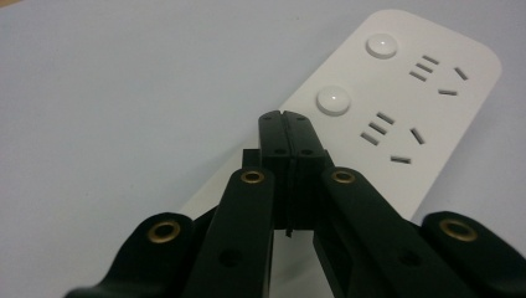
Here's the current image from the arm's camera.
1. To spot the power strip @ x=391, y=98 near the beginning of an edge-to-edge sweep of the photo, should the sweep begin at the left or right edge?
right
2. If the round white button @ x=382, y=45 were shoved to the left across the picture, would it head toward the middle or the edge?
the middle
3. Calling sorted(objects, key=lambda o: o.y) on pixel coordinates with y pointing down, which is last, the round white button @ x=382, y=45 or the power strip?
the power strip
